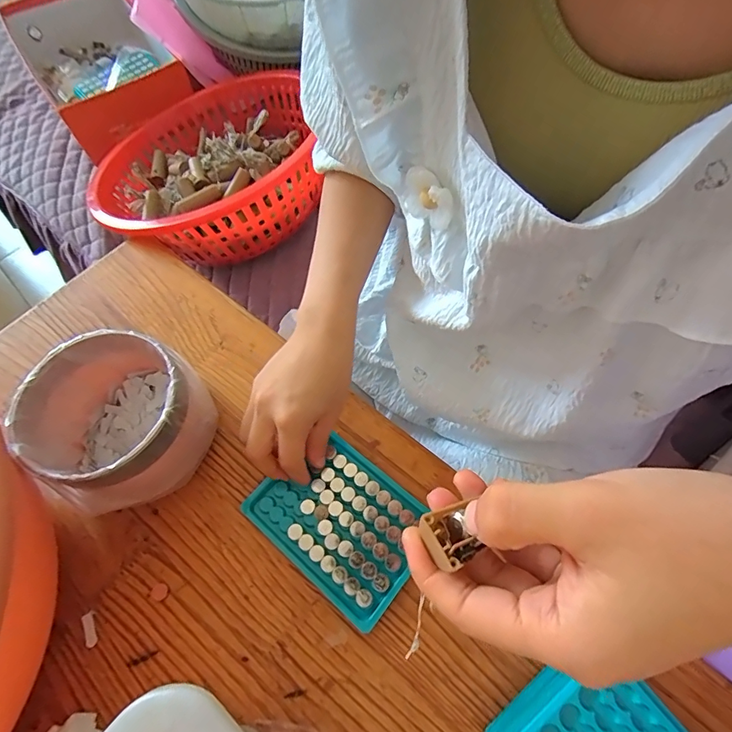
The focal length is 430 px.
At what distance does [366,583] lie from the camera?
312mm

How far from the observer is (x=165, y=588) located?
32.0 centimetres

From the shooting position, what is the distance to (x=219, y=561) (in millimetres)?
332

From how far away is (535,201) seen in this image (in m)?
0.189

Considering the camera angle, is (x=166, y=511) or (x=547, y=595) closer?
(x=547, y=595)

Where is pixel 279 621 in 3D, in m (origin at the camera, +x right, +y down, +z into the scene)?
(-0.062, 0.184, 0.310)

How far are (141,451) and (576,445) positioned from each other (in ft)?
1.123

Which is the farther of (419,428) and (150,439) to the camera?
(419,428)

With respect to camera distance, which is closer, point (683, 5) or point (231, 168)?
point (683, 5)

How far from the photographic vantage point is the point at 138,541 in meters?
0.339

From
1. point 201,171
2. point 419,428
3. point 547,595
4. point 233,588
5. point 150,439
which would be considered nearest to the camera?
point 547,595

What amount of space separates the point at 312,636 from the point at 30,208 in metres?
0.783

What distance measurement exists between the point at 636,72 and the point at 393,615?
13.49 inches

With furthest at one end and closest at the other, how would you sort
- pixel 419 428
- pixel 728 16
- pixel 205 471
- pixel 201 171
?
pixel 201 171 → pixel 419 428 → pixel 205 471 → pixel 728 16

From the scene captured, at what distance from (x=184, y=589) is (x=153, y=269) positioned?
0.318 metres

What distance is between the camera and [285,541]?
1.083 feet

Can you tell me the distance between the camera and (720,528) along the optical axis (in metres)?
0.118

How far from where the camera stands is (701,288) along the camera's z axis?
0.199m

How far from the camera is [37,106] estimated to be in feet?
2.433

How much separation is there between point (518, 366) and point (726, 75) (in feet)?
0.661

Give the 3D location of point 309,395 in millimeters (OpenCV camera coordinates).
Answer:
(-40, 21, 309)

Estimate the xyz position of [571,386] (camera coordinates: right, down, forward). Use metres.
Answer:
(0.138, 0.014, 0.291)

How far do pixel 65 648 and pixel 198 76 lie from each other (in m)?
0.725
